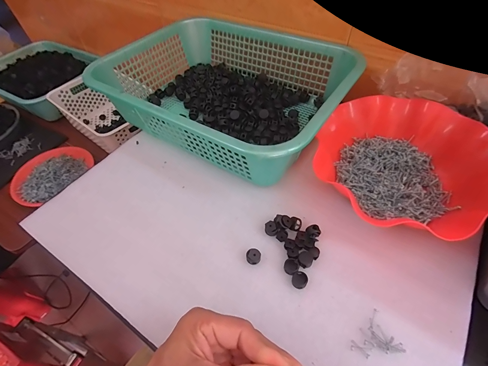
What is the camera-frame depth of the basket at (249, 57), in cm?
45.4
